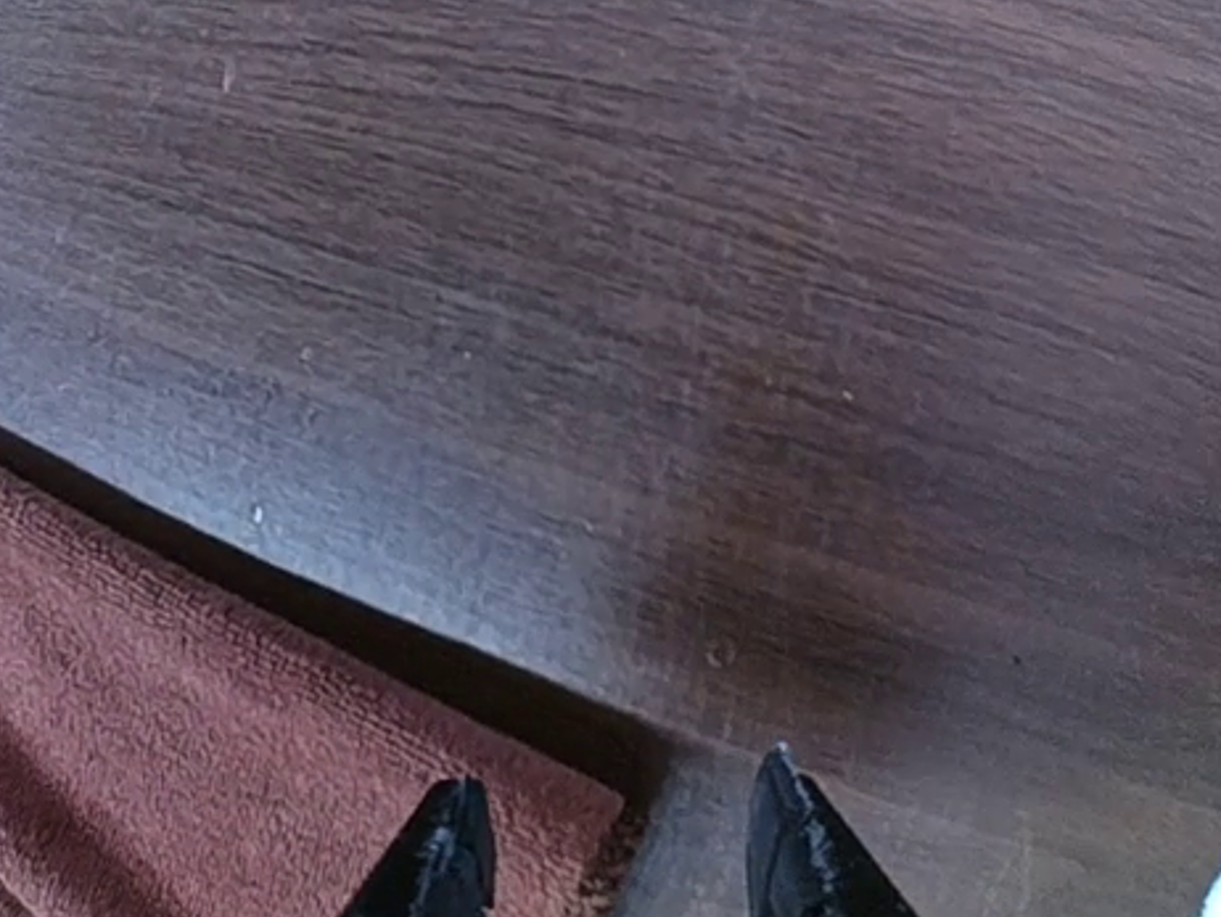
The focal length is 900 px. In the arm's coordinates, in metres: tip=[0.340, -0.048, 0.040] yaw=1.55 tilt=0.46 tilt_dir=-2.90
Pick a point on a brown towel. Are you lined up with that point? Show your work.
Brown towel: pixel (104, 767)
Going straight down, the gripper lands at: (649, 717)
Error right in the picture ~ -0.100 m
Error up in the picture ~ -0.020 m
Picture right, in the arm's axes = (cos(yaw), sin(yaw)) = (cos(1.55), sin(1.55)) = (0.021, 1.000)
Picture up, in the arm's axes = (-sin(yaw), cos(yaw)) = (-1.000, 0.021)
Move = error right * picture right + error up * picture up = -0.100 * (0.021, 1.000) + (-0.020) * (-1.000, 0.021) = (0.018, -0.100) m
New position = tip + move = (0.340, -0.048) + (0.018, -0.100) = (0.358, -0.148) m
Distance to move = sqrt(0.018**2 + (-0.100)**2) = 0.102 m
Lined up (within 0.02 m)? 0.102 >= 0.02, so no
